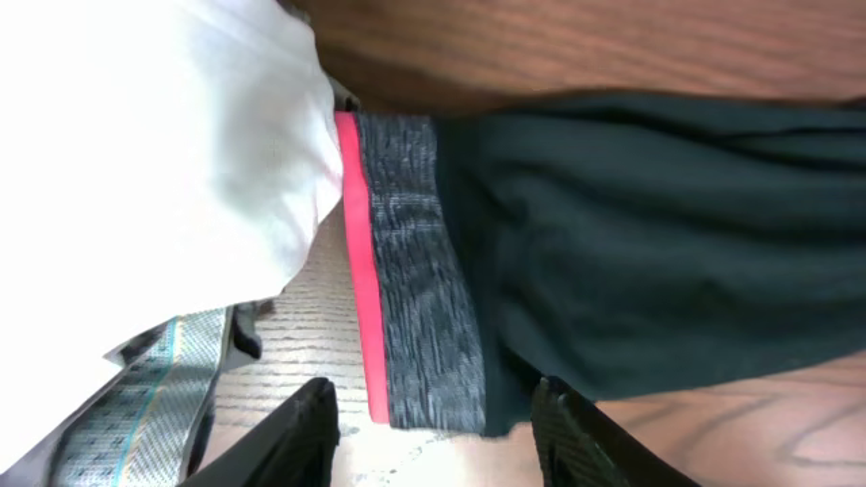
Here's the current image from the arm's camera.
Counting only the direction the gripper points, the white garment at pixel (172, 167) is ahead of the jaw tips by 52 millimeters.
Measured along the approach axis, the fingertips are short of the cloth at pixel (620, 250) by 178 millimeters.
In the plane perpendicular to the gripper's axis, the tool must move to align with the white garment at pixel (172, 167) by 75 millimeters to the left and 37 millimeters up.
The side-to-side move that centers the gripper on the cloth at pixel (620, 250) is 118 millimeters to the right.
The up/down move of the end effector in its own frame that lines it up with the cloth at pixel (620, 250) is 54 millimeters down.
